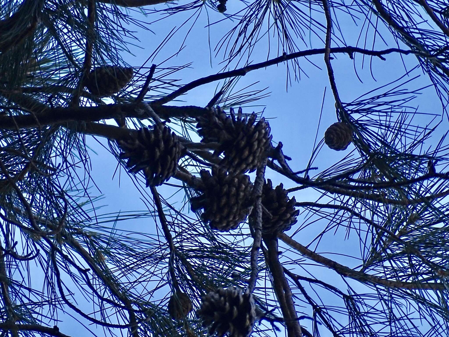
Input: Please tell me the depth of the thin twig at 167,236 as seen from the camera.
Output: Around 0.817 meters
